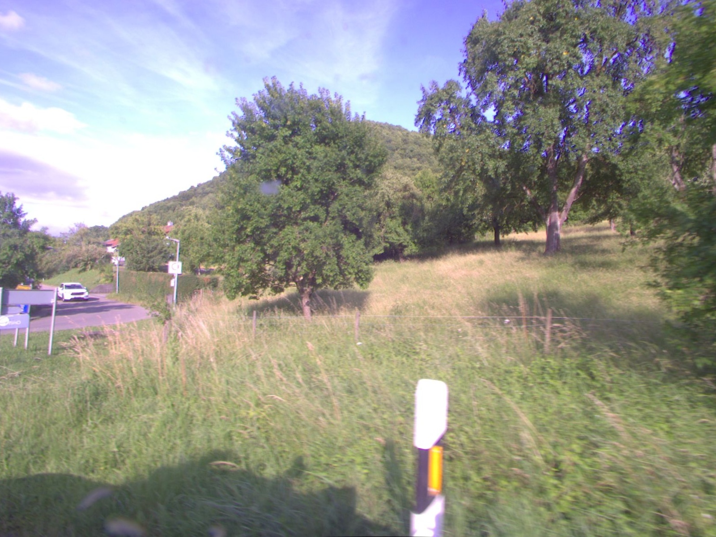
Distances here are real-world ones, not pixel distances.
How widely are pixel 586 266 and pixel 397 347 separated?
619 inches

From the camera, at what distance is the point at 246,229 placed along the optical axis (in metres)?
13.7

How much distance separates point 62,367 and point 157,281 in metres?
29.5

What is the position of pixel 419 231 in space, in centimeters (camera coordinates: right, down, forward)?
(499, -282, 3496)

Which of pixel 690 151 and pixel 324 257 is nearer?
pixel 690 151

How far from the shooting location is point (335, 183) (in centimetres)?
1322

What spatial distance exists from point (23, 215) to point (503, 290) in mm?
25922

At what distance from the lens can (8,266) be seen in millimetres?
22794

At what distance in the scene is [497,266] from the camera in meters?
24.6

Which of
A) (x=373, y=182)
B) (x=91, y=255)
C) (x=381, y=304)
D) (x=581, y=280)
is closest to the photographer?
(x=373, y=182)

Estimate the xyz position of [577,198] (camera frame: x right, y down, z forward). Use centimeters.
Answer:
(1378, -419, 2700)

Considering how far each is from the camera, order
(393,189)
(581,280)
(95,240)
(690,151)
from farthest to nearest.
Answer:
(95,240) → (393,189) → (581,280) → (690,151)

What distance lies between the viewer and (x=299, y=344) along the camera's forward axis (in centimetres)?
824

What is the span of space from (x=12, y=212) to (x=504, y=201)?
28367 millimetres

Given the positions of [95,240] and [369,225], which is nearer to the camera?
[369,225]

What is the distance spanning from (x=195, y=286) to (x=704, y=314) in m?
31.5

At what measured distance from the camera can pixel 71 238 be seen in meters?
72.9

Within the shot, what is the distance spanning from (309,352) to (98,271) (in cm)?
6216

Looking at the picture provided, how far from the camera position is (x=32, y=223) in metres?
25.4

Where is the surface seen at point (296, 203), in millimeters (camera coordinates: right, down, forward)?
(-1799, -1846, 13079)

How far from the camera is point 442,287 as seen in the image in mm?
21048

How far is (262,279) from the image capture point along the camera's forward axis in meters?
16.3

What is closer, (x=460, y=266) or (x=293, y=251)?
(x=293, y=251)
